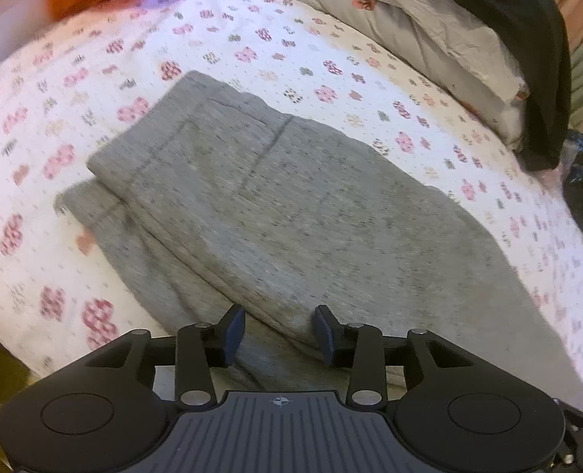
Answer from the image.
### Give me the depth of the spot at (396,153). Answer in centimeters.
30.9 cm or so.

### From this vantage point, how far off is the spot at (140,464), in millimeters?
The depth is 34 mm.

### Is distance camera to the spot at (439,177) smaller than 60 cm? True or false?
True.

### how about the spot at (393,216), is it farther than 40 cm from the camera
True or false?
False.

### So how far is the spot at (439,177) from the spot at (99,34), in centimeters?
Close to 49.2 cm.

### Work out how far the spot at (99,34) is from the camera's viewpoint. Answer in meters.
Estimated at 0.257 m.

